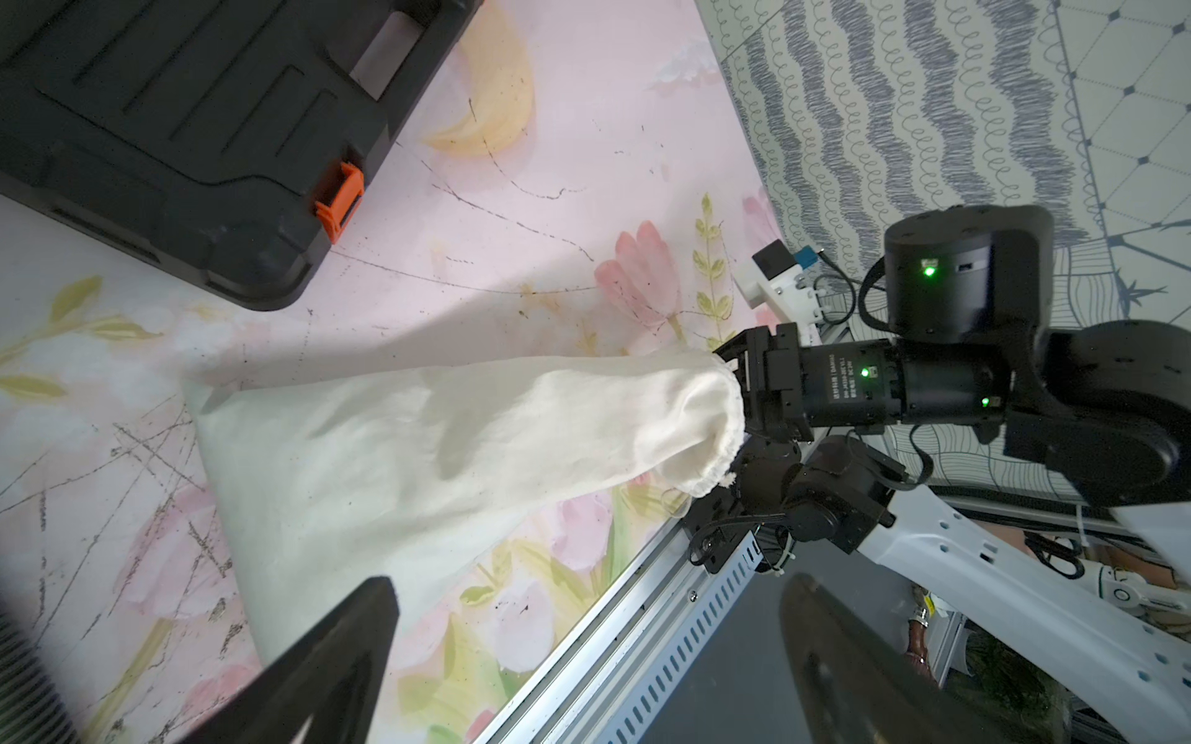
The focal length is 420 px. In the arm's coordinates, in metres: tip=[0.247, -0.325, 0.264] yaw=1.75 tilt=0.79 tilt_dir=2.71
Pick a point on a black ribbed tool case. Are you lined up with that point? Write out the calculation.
Black ribbed tool case: pixel (192, 130)
Where the gripper would land if lowered straight down: (454, 506)
Offset right in the picture ~ -0.123 m
Offset up in the picture ~ 0.168 m
Picture right, in the arm's axes = (cos(yaw), sin(yaw)) = (cos(1.75), sin(1.75)) = (-0.178, 0.984)
Picture up, in the arm's axes = (-sin(yaw), cos(yaw)) = (-0.984, -0.178)
Move = offset right * picture right + offset up * picture up = -0.123 * (-0.178, 0.984) + 0.168 * (-0.984, -0.178) = (-0.143, -0.151) m
Target = tip + move = (0.247, -0.325) + (-0.143, -0.151) = (0.104, -0.476) m
Length of the move = sqrt((-0.143)**2 + (-0.151)**2) = 0.208 m
Lined up (within 0.02 m)? 0.208 >= 0.02, so no
